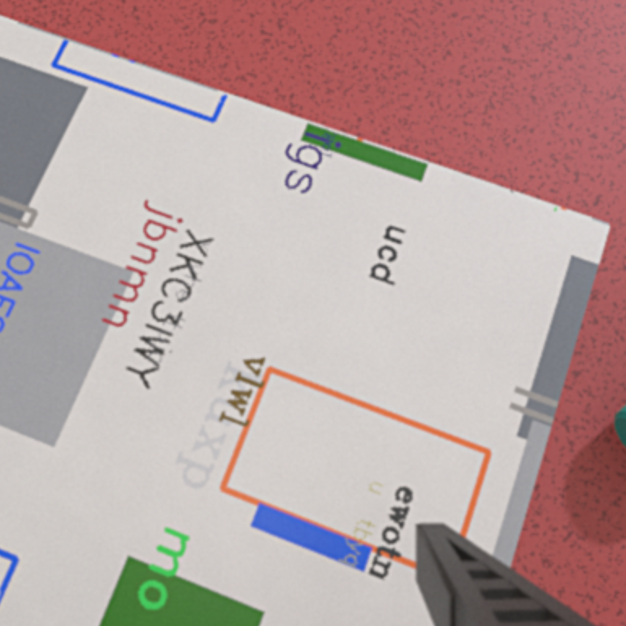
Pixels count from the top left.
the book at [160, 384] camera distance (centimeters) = 16.6
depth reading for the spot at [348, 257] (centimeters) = 17.5
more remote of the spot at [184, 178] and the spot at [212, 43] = spot at [212, 43]
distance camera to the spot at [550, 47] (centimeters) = 21.9
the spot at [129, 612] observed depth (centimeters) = 15.4
